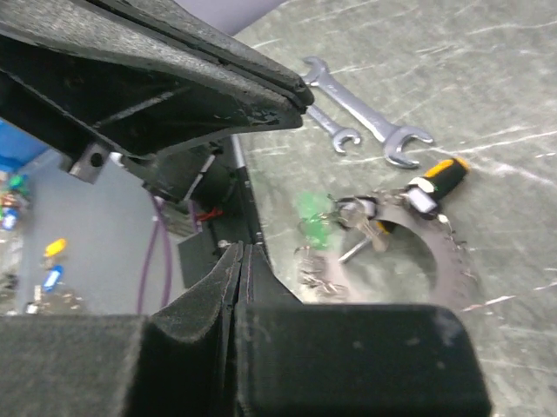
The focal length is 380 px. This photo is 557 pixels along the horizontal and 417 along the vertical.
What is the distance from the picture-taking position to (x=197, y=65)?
0.351 feet

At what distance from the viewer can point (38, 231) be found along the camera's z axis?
0.692m

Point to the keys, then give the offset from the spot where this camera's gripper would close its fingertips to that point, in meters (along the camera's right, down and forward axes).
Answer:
(359, 215), offset (0.096, -0.010, 0.246)

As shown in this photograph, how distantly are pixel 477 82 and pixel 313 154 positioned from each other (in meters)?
0.192

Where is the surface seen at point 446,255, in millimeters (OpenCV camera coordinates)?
(155, 44, 356)

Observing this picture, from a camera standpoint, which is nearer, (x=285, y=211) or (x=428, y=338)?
(x=428, y=338)

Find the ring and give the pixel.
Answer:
[455, 265]

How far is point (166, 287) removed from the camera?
1.664 feet

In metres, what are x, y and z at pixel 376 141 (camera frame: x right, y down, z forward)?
(0.113, -0.078, 0.441)

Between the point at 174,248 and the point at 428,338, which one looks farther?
the point at 174,248

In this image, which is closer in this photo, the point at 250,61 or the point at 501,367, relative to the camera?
the point at 250,61

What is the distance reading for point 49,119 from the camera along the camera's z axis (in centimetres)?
14.0

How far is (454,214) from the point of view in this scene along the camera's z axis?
1.244 ft

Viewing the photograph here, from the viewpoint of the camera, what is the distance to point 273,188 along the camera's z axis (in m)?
0.485

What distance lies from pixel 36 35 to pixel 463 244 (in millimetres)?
370

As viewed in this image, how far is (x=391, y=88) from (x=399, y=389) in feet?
1.542

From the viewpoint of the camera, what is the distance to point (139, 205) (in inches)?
22.98

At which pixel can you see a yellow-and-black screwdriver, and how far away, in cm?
[435,181], 36.4 cm

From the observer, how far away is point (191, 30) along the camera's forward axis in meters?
0.109

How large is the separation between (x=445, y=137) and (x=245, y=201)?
9.60 inches
